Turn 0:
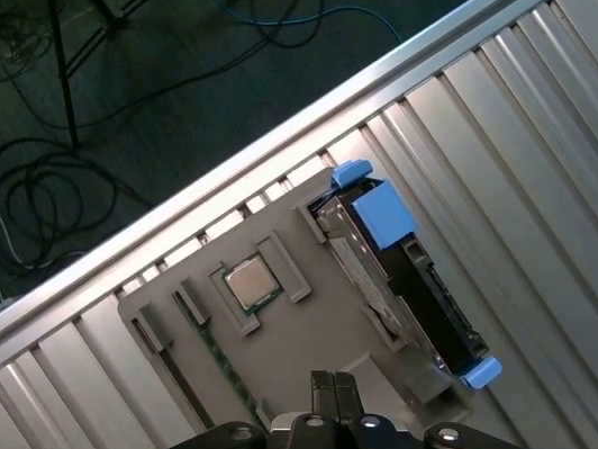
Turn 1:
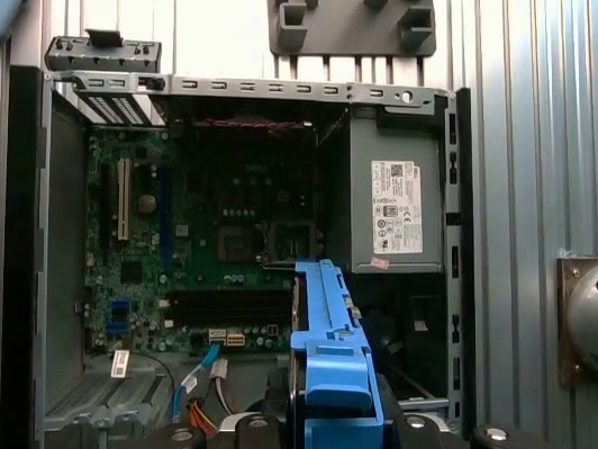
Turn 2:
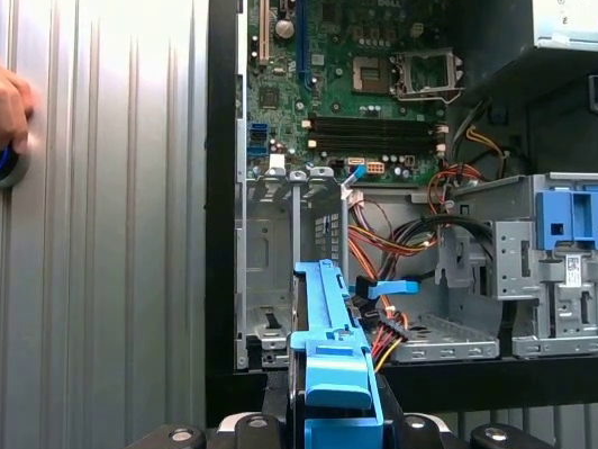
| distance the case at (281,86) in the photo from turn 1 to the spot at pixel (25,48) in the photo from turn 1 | 33.6 cm |
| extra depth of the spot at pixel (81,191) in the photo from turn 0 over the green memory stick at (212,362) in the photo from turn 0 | 83.6 cm |
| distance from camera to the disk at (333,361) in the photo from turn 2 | 12.0 cm |
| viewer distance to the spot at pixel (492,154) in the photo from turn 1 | 55.9 cm |
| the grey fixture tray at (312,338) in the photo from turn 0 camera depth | 35.2 cm |
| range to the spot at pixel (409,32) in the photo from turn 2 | 49.1 cm |
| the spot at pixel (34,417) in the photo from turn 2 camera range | 43.6 cm |
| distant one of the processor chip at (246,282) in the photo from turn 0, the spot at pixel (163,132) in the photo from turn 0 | the spot at pixel (163,132) in the photo from turn 0 |
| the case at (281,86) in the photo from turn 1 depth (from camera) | 34.9 cm |
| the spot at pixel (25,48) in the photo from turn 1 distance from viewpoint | 49.2 cm |
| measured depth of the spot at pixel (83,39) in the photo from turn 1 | 38.0 cm |
